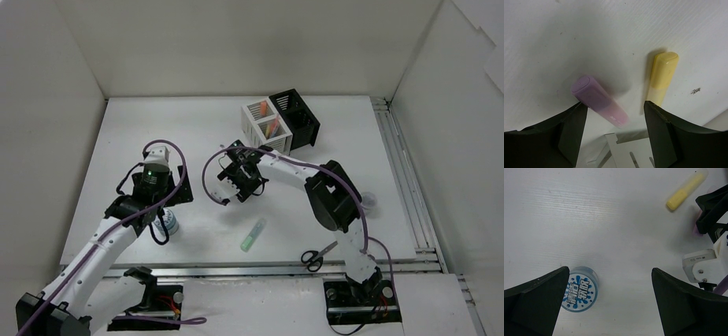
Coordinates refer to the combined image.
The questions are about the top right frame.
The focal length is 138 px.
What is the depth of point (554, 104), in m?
0.134
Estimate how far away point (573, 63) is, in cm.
11.2
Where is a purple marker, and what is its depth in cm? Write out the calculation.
Location: (600, 102)
Opposite edges: (593, 110), (608, 95)
Size in pixels = sqrt((608 - 593)**2 + (110 - 95)**2) = 21 px
Physical size ~ 2.1 cm
Depth = focal length * physical size / size in pixels = 138 * 2.1 / 21 = 13.8 cm
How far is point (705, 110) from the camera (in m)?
0.334
